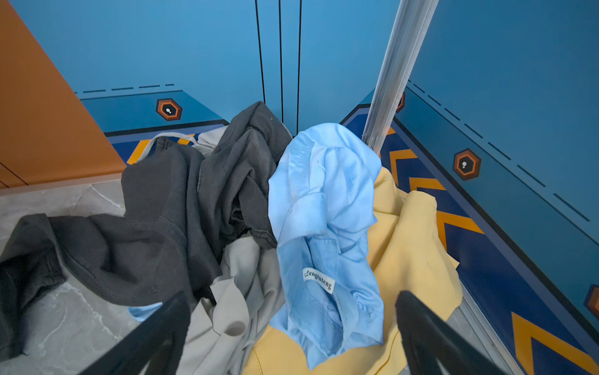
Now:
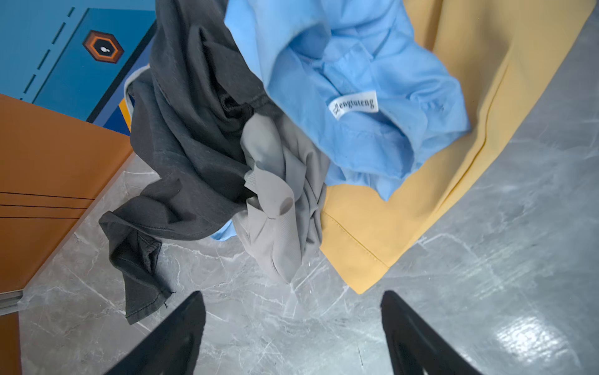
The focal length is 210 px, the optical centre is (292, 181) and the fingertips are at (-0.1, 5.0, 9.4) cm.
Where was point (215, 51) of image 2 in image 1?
[251, 184]
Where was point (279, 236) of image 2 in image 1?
[213, 355]
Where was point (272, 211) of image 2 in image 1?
[220, 325]
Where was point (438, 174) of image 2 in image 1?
[353, 368]
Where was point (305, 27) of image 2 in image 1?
[315, 234]
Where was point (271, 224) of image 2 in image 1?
[212, 337]
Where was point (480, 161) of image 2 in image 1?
[382, 373]
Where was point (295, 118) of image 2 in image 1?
[283, 271]
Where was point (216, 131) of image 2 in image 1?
[217, 230]
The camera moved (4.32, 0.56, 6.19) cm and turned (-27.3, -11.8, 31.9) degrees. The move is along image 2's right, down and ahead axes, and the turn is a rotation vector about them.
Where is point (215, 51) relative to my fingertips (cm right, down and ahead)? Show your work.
In image 1: (251, 184)
Lens distortion: small
Without the rotation = (251, 184) rotated by (27.3, 11.8, -31.9) degrees = (271, 95)
Shift in x = 271 - 215 = 56 px
Pixels from centre = 271 - 292 = -21 px
Depth = (focal length * move right - pixels from centre * move ahead) / shift = (210 * 4.32 - (-21) * 6.19) / 56 = (907.2 - (-129.99)) / 56 = 1037.19 / 56 = 18.5 cm
Right of the camera ~ -6.8 cm
Down from the camera ~ -10.6 cm
From the fingertips = (right, down, depth) - fingertips = (-6.8, -10.6, 18.5) - (-0.1, 5.0, 9.4) = (-6.7, -15.6, 9.1) cm
Is that point where the fingertips would close? no
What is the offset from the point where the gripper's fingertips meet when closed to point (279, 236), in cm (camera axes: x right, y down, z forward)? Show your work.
In image 1: (213, 355)
Lens distortion: small, but non-square pixels can throw off triangulation
Depth by eye ~ 17.0 cm
Right of the camera ~ -1.1 cm
Down from the camera ~ 4.2 cm
From the fingertips = (right, down, depth) - fingertips = (-1.1, 4.2, 17.0) - (-0.1, 5.0, 9.4) = (-1.0, -0.8, 7.6) cm
Is that point where the fingertips would close? no
